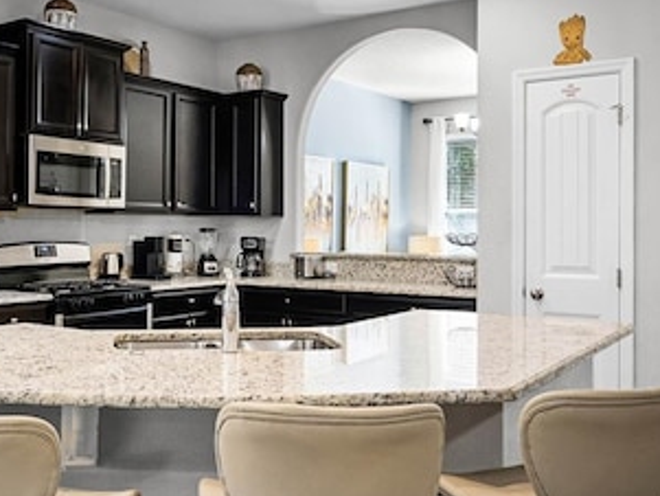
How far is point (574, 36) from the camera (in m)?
4.05
